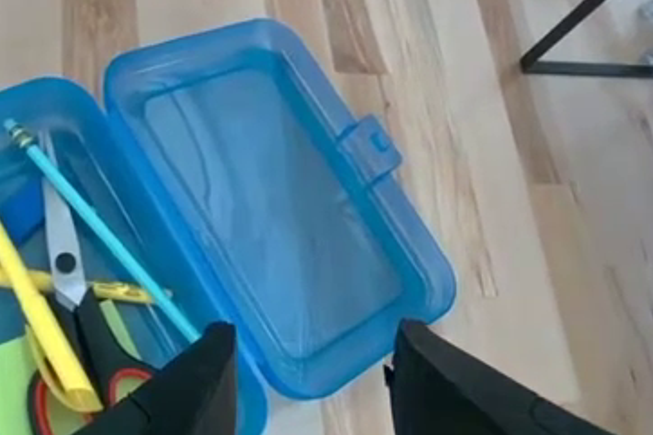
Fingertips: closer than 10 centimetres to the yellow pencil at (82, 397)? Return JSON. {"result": false}
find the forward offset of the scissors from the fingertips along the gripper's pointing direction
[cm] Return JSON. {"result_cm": 15.2}
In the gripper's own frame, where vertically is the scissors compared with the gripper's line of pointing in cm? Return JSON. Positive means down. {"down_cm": 10.1}
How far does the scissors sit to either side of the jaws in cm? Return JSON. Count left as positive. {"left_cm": 7.9}
